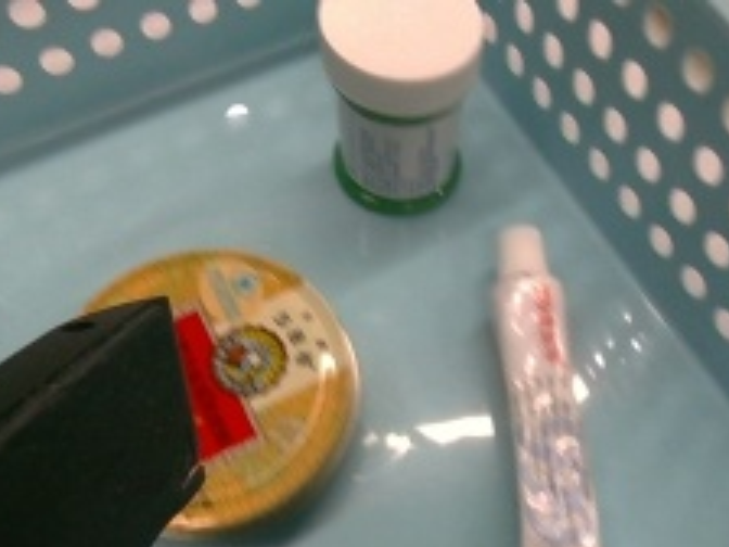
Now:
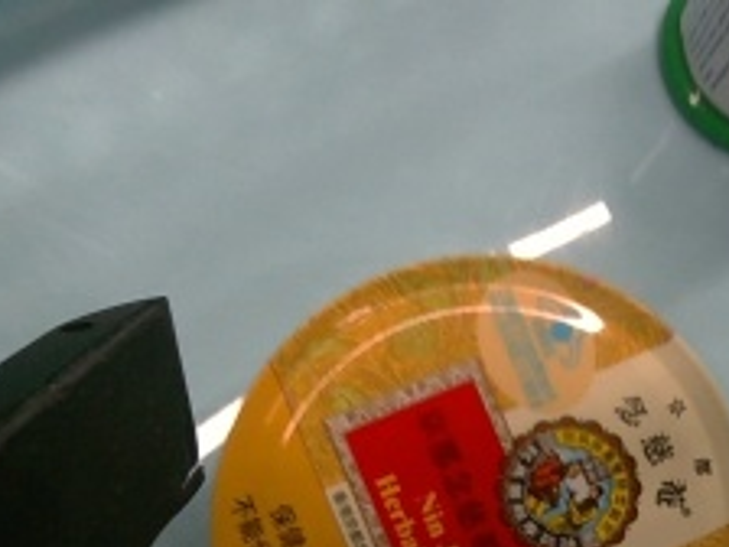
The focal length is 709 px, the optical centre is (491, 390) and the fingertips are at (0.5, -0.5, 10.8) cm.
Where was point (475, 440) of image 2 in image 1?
[197, 340]
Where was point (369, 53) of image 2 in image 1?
[165, 172]
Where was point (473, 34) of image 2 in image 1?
[226, 160]
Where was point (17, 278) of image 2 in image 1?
out of view
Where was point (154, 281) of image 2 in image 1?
[26, 309]
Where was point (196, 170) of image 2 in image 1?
[57, 241]
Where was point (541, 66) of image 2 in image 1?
[266, 175]
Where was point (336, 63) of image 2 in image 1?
[146, 178]
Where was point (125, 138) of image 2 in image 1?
[15, 226]
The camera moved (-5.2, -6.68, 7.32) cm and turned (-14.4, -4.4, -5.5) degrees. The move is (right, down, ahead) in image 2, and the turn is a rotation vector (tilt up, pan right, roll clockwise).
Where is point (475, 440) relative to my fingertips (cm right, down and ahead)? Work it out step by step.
Match in image 1: (197, 340)
Lens distortion: small
With the camera's turn undone = (197, 340) rotated by (14.4, 4.4, 5.5) degrees = (260, 131)
Disparity in y = 131 - 440 = -309 px
Pixels from centre = 131 - 390 = -259 px
Depth = (focal length * move down - pixels from centre * move ahead) / disparity = (709 * (-6.68) - (-259) * 7.32) / (-309) = (-4736.12 - (-1895.88)) / (-309) = -2840.24 / (-309) = 9.2 cm
Right of the camera = (x - centre x) * depth / focal length = (475 - 491) * 9.2 / 709 = -0.2 cm
Down from the camera = (y - centre y) * depth / focal length = (440 - 390) * 9.2 / 709 = 0.6 cm
From the fingertips = (right, down, depth) - fingertips = (-0.2, 0.6, 9.2) - (0.5, -0.5, 10.8) = (-0.7, 1.1, -1.6) cm
Between the fingers? yes
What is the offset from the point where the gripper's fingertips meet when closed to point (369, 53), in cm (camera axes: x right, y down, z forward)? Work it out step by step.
Match in image 1: (165, 172)
Lens distortion: small
With the camera's turn undone = (165, 172) rotated by (14.4, 4.4, 5.5) degrees = (226, -65)
Disparity in x = 226 - 369 = -143 px
Pixels from centre = 226 - 491 = -265 px
Depth = (focal length * move right - pixels from centre * move ahead) / disparity = (709 * (-5.2) - (-265) * 7.32) / (-143) = (-3686.8 - (-1939.8)) / (-143) = -1747 / (-143) = 12.2 cm
Right of the camera = (x - centre x) * depth / focal length = (369 - 491) * 12.2 / 709 = -2.1 cm
Down from the camera = (y - centre y) * depth / focal length = (53 - 390) * 12.2 / 709 = -5.8 cm
From the fingertips = (right, down, depth) - fingertips = (-2.1, -5.8, 12.2) - (0.5, -0.5, 10.8) = (-2.6, -5.3, 1.4) cm
Between the fingers? no
